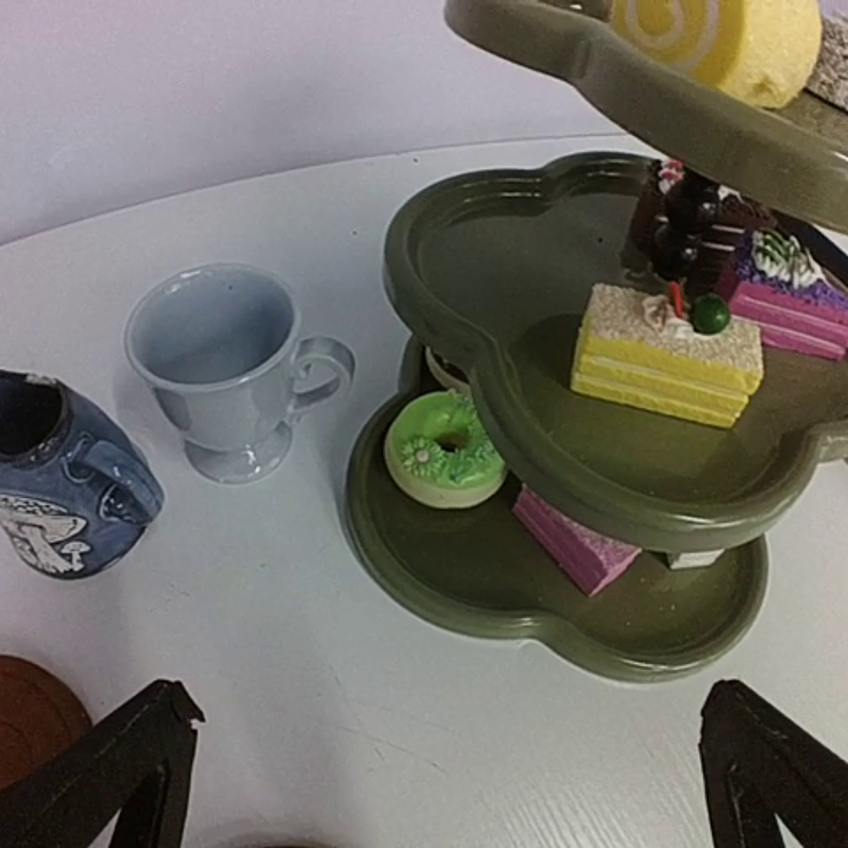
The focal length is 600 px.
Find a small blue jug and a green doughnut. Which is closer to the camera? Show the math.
Small blue jug: pixel (76, 495), depth ≈ 24.3 cm
Green doughnut: pixel (442, 460), depth ≈ 30.6 cm
Comparison: 24.3 < 30.6
Answer: small blue jug
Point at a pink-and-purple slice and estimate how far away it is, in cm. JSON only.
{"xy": [811, 318], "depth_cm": 23.2}
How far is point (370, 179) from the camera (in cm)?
53.0
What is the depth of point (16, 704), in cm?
21.7
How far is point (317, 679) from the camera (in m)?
0.263
